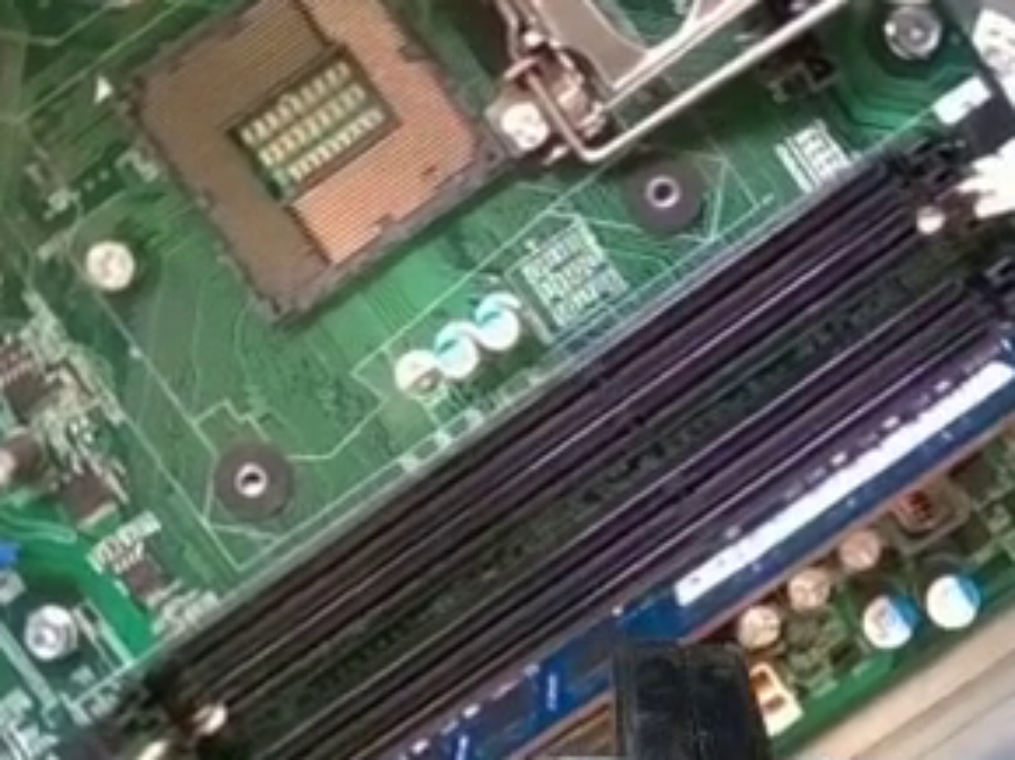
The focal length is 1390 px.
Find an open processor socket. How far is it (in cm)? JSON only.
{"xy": [320, 124], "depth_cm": 20.2}
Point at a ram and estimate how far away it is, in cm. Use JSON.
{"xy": [862, 474], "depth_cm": 18.7}
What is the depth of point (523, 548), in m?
0.204
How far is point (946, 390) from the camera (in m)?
0.194
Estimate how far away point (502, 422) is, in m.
0.200
